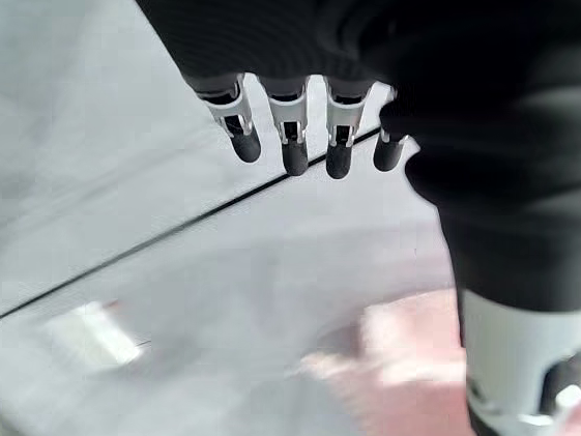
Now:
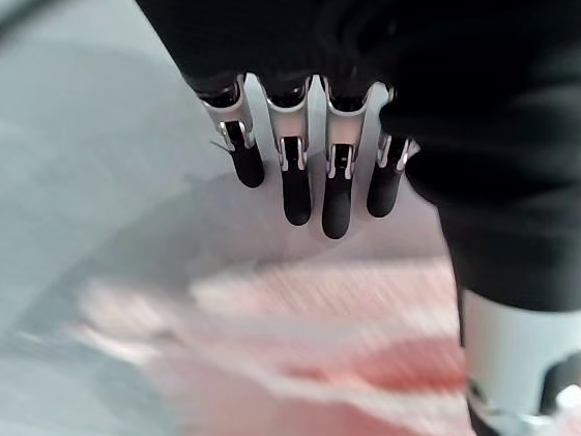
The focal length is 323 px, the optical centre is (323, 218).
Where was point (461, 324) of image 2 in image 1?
on the gripper
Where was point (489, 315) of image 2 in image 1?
on the gripper
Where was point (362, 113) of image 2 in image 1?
on the gripper
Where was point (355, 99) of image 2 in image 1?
on the gripper
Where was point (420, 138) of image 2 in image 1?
on the gripper
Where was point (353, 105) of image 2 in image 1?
on the gripper
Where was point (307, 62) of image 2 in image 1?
on the gripper
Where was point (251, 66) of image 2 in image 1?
on the gripper
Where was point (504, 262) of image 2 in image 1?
on the gripper
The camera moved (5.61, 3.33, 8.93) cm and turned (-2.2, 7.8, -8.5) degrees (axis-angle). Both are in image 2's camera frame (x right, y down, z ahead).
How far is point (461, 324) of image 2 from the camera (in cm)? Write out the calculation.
Match in image 1: it moves with the camera, so can't triangulate
Estimated depth ~ 8.9 cm
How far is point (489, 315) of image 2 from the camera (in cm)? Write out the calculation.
Match in image 1: it moves with the camera, so can't triangulate
Estimated depth ~ 7.7 cm
